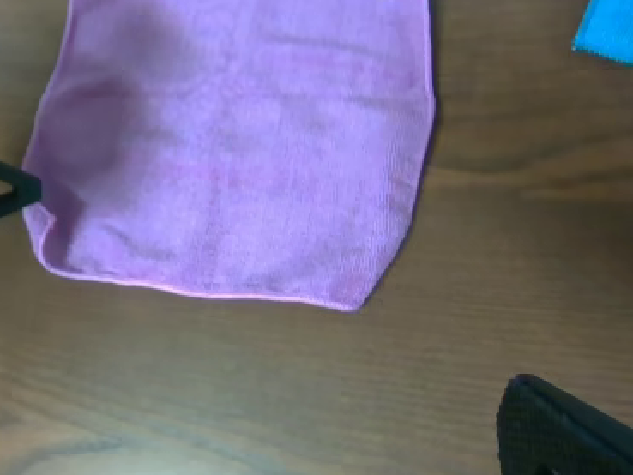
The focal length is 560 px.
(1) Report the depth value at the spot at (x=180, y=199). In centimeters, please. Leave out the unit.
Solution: 37.8
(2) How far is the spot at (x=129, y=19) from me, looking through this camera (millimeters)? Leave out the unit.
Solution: 436
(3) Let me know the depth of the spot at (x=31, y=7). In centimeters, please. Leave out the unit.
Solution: 46.6
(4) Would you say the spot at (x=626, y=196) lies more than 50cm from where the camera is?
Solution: No
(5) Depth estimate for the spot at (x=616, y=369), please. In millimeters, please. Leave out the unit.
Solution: 318
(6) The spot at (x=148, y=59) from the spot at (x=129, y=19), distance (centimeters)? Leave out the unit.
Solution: 4.8
